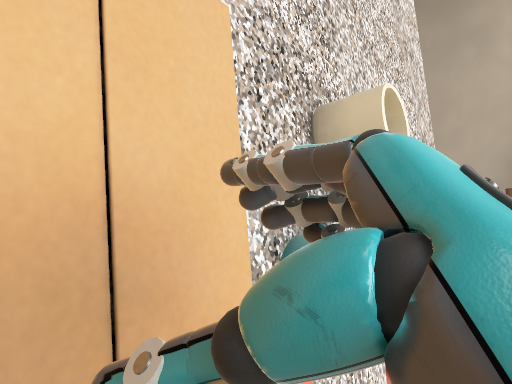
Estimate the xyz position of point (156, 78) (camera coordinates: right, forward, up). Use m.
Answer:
(-0.054, 0.219, 0.061)

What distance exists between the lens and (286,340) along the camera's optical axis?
0.060m

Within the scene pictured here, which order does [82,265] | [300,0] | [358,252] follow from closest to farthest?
[358,252], [82,265], [300,0]

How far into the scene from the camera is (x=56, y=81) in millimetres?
176

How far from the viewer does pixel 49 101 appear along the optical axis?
0.173m

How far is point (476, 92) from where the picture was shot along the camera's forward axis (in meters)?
2.228

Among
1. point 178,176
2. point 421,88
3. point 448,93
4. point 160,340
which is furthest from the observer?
point 448,93

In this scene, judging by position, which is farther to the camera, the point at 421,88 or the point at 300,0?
the point at 421,88

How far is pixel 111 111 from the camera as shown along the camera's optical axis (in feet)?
0.634

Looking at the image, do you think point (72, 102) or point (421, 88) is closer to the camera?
point (72, 102)

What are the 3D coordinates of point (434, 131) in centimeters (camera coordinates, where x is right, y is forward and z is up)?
(103.5, 235.0, 35.1)

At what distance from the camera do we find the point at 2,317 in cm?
14.7

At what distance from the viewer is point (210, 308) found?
226 mm

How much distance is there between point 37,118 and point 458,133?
8.052 ft

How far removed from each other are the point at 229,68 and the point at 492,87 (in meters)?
2.355

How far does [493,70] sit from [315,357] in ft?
8.424

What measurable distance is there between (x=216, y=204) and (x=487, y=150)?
233.0cm

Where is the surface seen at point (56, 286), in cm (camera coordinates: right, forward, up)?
(-8.1, 16.4, -3.8)

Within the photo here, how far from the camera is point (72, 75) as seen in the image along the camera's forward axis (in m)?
0.183

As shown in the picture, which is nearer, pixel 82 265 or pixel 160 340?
pixel 160 340

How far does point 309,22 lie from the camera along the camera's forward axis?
0.410 m

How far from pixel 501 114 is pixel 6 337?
2485mm

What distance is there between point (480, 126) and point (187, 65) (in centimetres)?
235.6
